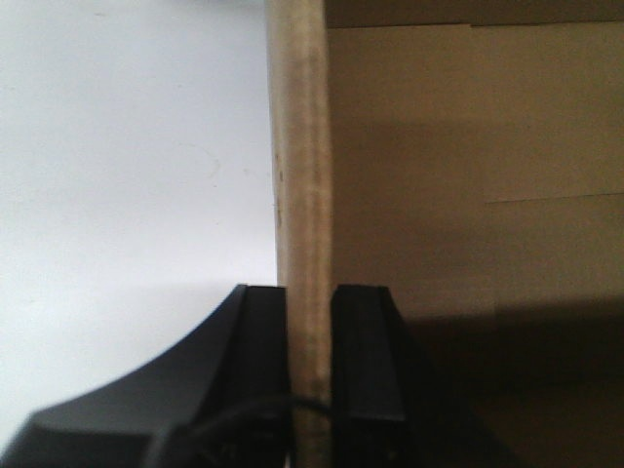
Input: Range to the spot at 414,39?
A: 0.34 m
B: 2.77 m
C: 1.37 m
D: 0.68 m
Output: A
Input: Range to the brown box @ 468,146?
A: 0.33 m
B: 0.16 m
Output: A
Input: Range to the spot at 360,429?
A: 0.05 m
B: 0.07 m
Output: B
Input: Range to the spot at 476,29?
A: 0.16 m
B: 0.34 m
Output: B
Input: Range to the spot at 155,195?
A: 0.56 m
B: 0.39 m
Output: B
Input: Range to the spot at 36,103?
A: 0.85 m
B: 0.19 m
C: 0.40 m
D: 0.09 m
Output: C
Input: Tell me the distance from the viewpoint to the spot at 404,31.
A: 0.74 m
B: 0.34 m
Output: B
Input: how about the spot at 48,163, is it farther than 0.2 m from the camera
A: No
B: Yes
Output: B
